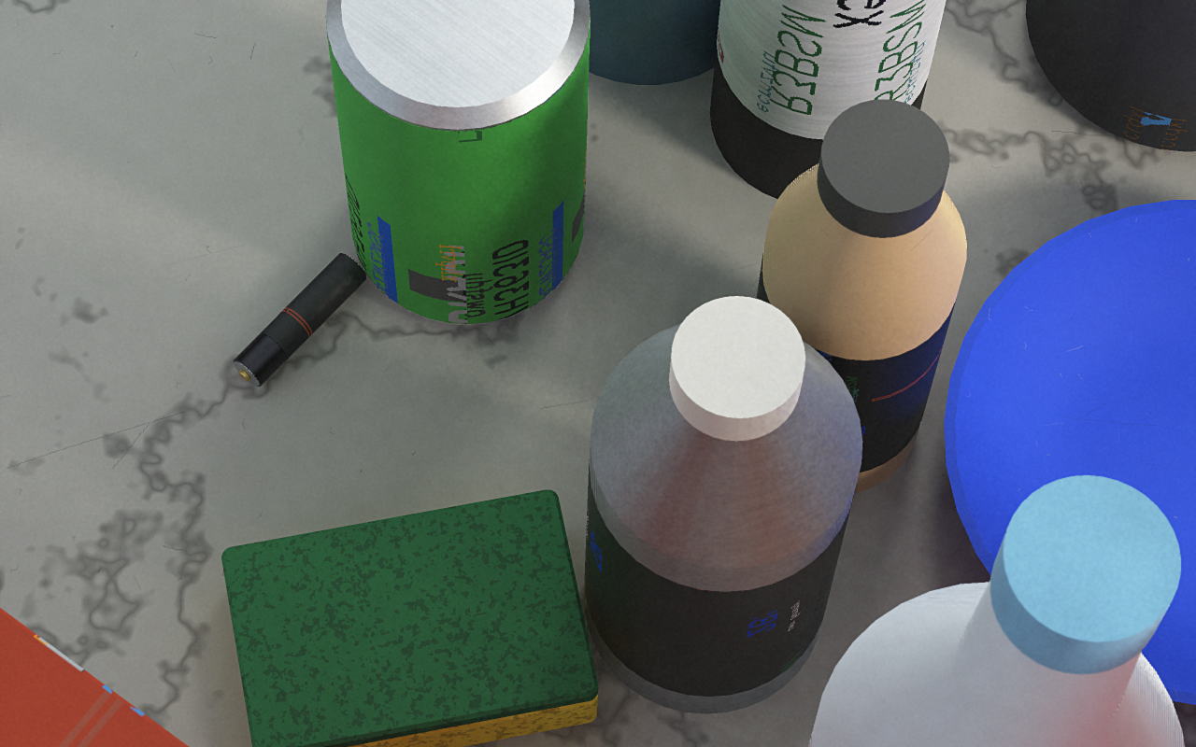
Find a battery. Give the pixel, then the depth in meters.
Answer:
[299,319], 0.857 meters

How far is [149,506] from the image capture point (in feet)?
2.77

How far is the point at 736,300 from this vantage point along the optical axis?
27.46 inches

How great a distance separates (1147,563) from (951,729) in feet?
0.24

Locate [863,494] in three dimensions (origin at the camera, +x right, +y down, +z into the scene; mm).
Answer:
(73, 33, 850)

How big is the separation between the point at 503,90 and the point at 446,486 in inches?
5.32

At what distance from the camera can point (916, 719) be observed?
59.0 cm

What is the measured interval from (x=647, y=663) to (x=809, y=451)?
4.25 inches

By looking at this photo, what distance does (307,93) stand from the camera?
2.947 feet

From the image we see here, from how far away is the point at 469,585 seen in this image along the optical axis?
810mm

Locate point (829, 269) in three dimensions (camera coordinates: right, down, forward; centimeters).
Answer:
(5.6, -2.5, 74.3)

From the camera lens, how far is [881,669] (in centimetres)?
61.0

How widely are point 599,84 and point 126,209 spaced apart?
0.463 ft

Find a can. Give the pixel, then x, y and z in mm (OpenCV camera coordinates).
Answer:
(462, 147), at (-34, -56, 769)

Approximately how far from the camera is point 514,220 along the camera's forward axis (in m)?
0.81

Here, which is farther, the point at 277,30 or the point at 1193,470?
the point at 277,30

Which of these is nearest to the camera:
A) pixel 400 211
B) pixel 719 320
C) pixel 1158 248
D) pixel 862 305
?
pixel 719 320

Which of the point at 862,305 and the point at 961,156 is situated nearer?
the point at 862,305

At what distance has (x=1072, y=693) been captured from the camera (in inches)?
21.32
